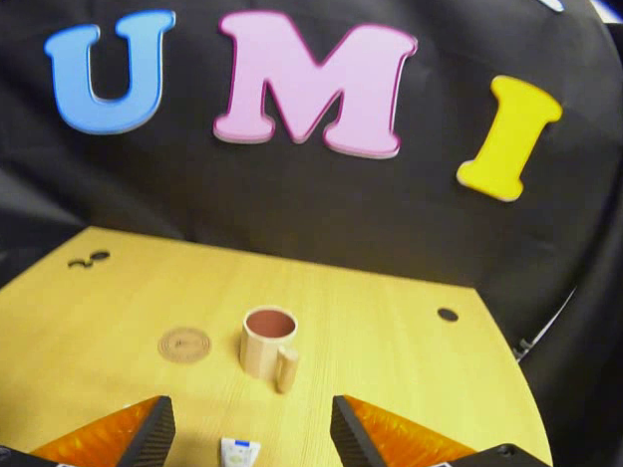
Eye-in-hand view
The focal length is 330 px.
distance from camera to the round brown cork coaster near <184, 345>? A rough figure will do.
~19 in
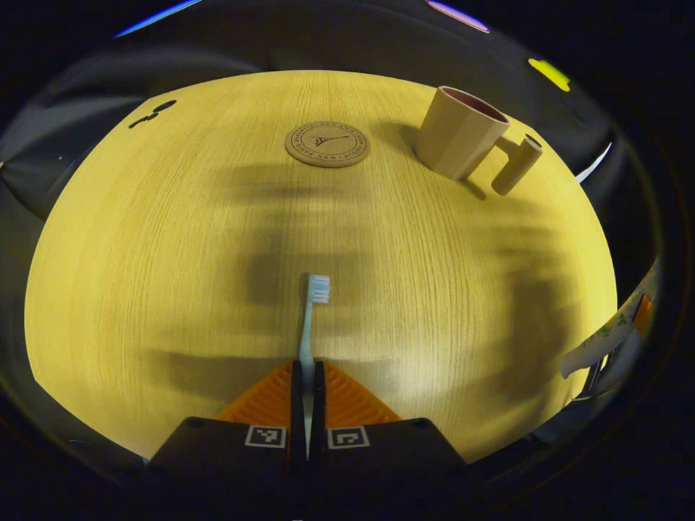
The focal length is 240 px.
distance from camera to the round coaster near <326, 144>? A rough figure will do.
~9 in
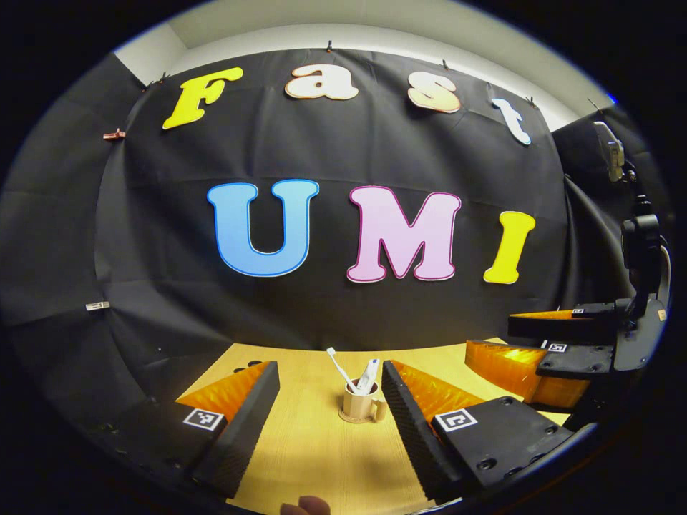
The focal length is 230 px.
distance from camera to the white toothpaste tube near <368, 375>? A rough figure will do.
~18 in
